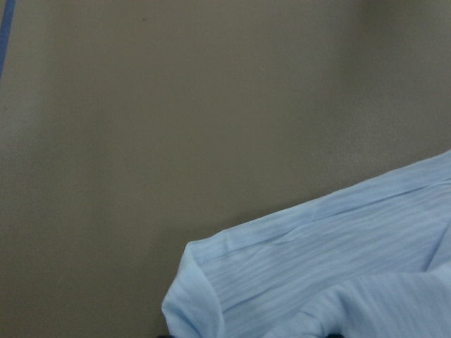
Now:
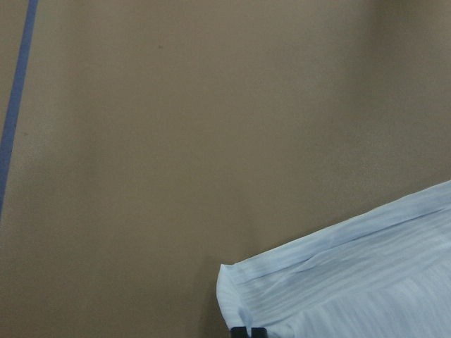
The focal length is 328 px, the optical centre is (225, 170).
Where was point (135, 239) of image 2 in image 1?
[113, 213]
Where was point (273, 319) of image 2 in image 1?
[251, 292]
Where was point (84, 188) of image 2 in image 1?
[64, 162]
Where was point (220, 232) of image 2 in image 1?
[200, 206]
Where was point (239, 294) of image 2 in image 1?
[216, 268]
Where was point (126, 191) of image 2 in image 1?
[105, 165]
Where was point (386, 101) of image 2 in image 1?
[376, 74]
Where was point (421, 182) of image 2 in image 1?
[408, 157]
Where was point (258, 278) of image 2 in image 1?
[237, 252]
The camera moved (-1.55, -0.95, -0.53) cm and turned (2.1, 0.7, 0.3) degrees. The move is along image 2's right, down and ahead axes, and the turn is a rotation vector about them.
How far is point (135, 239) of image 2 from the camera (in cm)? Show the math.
Same point in image 1: (113, 213)
Lens distortion: small
Corrected for the turn = (113, 213) rotated by (-2.1, -0.7, -0.3) degrees = (108, 226)
Parallax in x = 108 - 135 = -27 px
Pixels from centre = 108 - 225 = -117 px
Depth = (focal length × move right - pixels from centre × move ahead) / parallax = (328 × (-1.55) - (-117) × (-0.53)) / (-27) = (-508.4 - 62.01) / (-27) = -570.41 / (-27) = 21.1 cm
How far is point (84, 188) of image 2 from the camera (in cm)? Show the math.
Same point in image 1: (64, 162)
Lens distortion: small
Corrected for the turn = (64, 162) rotated by (-2.1, -0.7, -0.3) degrees = (59, 175)
Parallax in x = 59 - 84 = -25 px
Pixels from centre = 59 - 225 = -166 px
Depth = (focal length × move right - pixels from centre × move ahead) / parallax = (328 × (-1.55) - (-166) × (-0.53)) / (-25) = (-508.4 - 87.98) / (-25) = -596.38 / (-25) = 23.9 cm
